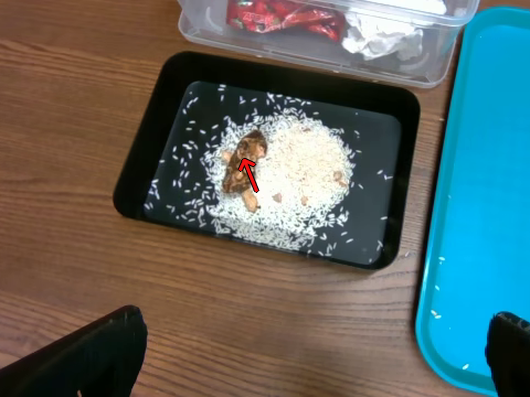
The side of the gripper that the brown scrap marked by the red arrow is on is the left.
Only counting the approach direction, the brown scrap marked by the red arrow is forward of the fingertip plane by 27.2 centimetres.
